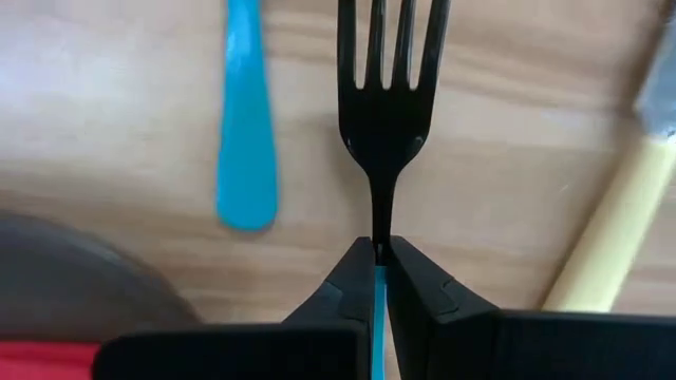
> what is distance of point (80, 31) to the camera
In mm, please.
101
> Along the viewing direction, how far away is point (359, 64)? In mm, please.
96
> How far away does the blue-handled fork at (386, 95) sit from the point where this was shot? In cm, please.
9.1
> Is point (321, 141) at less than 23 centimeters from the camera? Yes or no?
yes
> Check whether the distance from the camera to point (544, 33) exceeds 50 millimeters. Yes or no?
yes
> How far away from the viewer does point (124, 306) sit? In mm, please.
131
